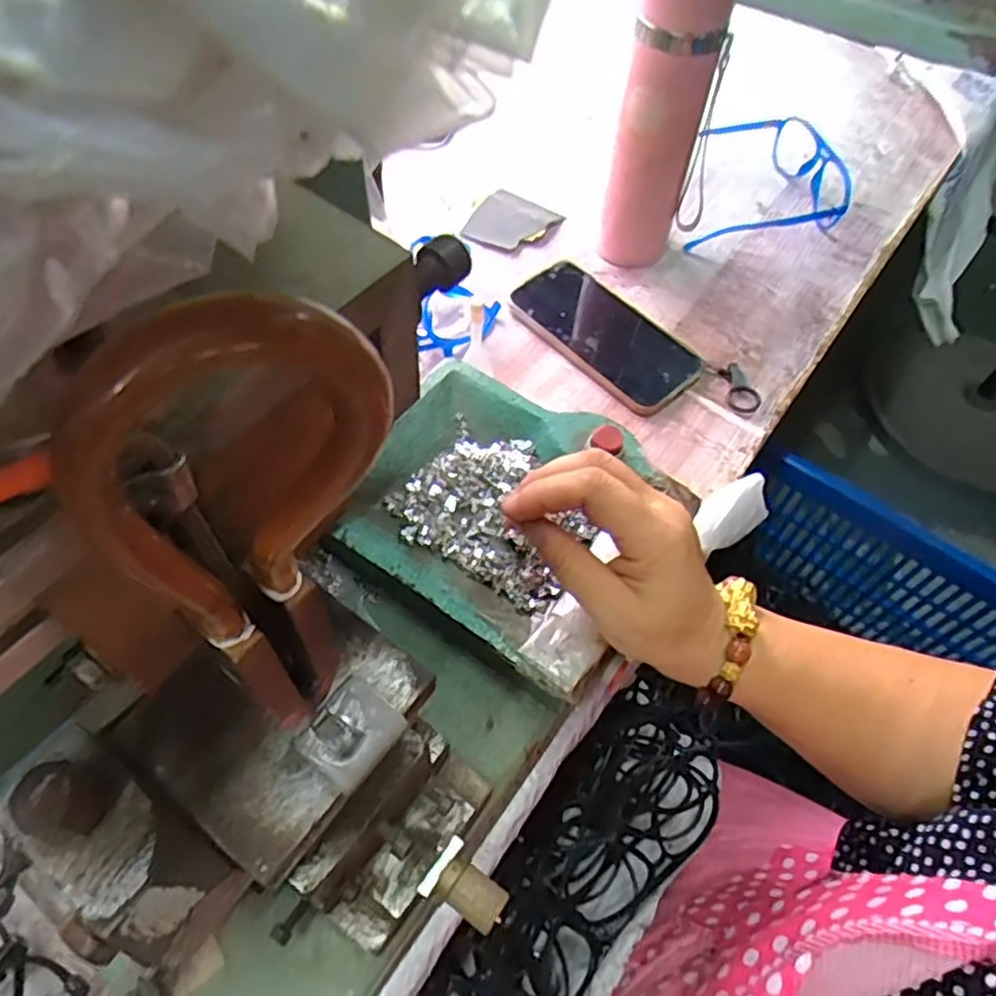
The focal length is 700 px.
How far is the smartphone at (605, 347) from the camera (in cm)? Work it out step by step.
Edge pixels: (525, 280), (678, 396)
True size across the view ≈ 15.6 cm
Size in the image = √((678 - 525)² + (396 - 280)²) = 192 px
Depth = focal length · true size / size in the image = 700 · 15.6 / 192 = 56.9 cm
